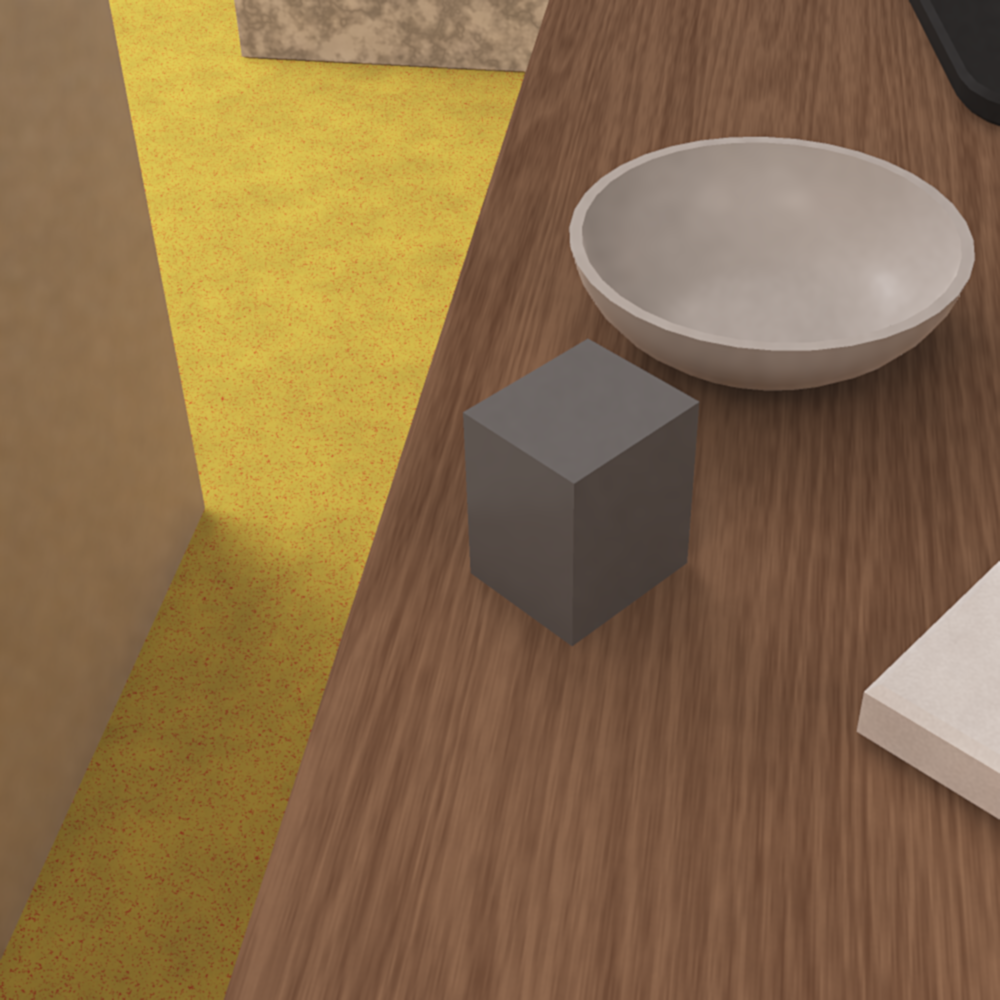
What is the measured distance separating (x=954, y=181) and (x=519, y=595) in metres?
0.212

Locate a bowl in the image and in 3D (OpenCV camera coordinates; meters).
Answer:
(770, 259), at (0.071, -0.063, 0.422)

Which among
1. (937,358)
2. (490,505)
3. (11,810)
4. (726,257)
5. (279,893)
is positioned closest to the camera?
(279,893)

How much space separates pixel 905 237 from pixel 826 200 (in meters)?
0.026

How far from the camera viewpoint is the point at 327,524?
4.275 feet

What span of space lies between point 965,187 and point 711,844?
246mm

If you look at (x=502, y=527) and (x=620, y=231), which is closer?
(x=502, y=527)

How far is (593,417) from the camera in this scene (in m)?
0.310

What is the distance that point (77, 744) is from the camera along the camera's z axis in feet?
3.590

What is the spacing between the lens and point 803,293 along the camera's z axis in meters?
0.411

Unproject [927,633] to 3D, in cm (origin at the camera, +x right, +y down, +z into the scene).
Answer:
(8.2, 2.5, 30.6)

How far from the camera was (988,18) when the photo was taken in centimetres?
51.7

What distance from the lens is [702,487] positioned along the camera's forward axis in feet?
1.182

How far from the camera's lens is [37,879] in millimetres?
1046

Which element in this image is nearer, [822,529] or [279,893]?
[279,893]

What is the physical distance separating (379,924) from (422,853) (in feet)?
0.053

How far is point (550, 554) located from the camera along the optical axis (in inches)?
12.33

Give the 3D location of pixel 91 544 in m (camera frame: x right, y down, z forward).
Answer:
(-0.277, 0.030, 1.088)
